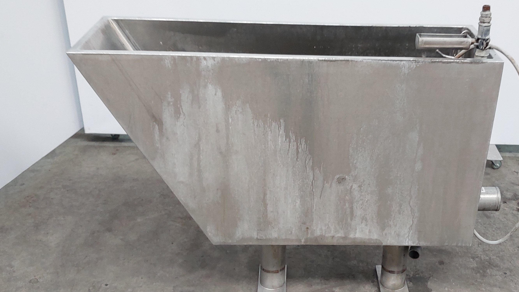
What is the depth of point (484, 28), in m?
1.668
